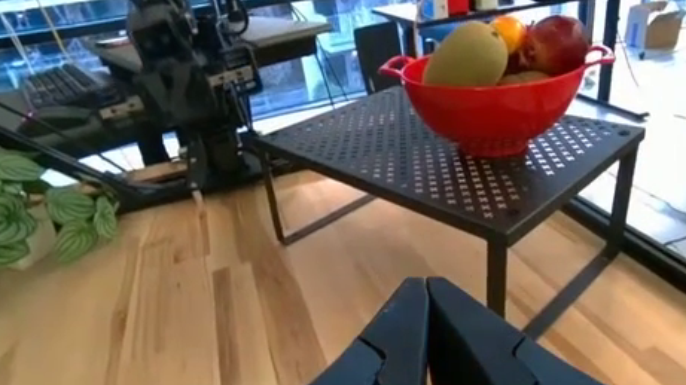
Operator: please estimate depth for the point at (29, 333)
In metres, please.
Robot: About 0.517 metres.
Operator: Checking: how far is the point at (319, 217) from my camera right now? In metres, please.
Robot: About 0.642 metres.
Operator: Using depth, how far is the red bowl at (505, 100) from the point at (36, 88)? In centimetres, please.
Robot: About 120.7 centimetres.
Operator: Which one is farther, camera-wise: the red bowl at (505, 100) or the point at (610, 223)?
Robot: The point at (610, 223).
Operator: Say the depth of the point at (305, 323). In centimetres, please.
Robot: About 46.2 centimetres.
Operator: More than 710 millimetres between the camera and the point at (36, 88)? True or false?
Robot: True.
